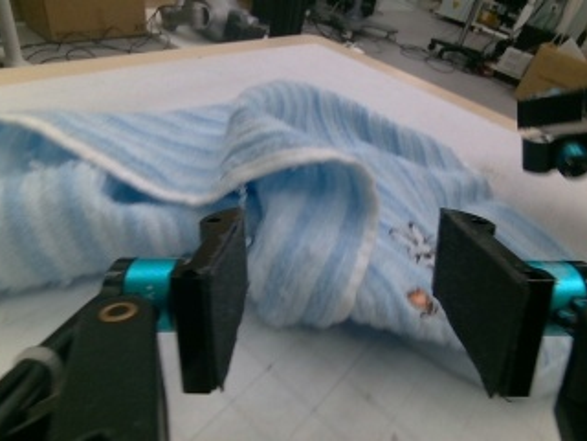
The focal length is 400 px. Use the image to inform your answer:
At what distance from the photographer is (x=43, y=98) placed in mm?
283

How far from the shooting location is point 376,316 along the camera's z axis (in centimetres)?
15.2

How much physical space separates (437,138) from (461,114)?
0.286 feet

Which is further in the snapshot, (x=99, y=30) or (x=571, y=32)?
(x=571, y=32)

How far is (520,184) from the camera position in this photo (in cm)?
32.2

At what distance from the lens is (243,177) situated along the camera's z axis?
159mm

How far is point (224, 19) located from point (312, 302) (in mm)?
2345

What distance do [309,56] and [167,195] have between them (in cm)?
37.2

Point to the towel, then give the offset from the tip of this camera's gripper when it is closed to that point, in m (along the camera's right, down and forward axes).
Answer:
(309,212), offset (-0.006, -0.010, 0.052)

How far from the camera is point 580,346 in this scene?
0.062 meters

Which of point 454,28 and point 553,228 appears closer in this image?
point 553,228

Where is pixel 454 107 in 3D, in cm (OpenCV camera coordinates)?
(17.8, -12.5, 43.5)

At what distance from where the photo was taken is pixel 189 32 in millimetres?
2268

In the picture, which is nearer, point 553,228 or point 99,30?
point 553,228

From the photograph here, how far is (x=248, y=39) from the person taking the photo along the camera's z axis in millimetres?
2177

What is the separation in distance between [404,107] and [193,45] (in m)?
2.030

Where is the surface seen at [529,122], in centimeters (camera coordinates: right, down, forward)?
(16.4, -6.8, 27.1)

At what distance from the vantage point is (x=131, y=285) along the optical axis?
0.254 feet
